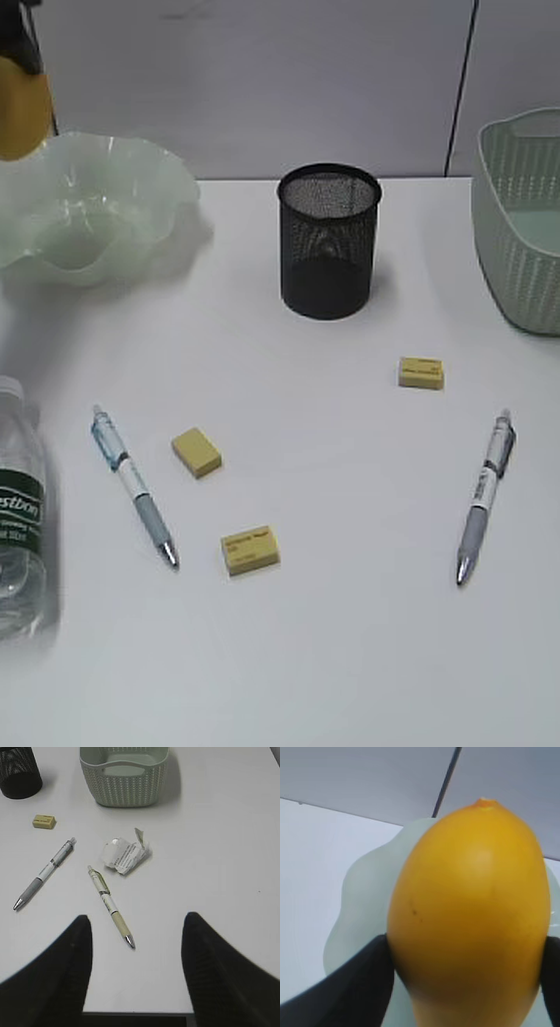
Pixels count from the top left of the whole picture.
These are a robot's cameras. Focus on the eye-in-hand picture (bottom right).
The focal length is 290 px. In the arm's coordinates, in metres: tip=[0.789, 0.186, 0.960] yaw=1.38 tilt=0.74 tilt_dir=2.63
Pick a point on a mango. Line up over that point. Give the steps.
Mango: at (469, 919)
Spot straight below the gripper: (465, 955)
Gap right in the image: about -0.010 m
Gap up in the image: about 0.007 m
Image right, in the arm's axes = (cos(yaw), sin(yaw)) = (cos(1.38), sin(1.38)) = (0.190, 0.982)
Image up, in the arm's axes = (-sin(yaw), cos(yaw)) = (-0.982, 0.190)
Move = gap right * image right + gap up * image up = -0.010 * (0.190, 0.982) + 0.007 * (-0.982, 0.190) = (-0.009, -0.008) m
Goal = tip + move = (0.789, 0.186) + (-0.009, -0.008) = (0.780, 0.178) m
Length of the move = sqrt((-0.009)^2 + (-0.008)^2) = 0.012 m
Lined up before the move (within 0.02 m)? 0.012 < 0.02, so yes
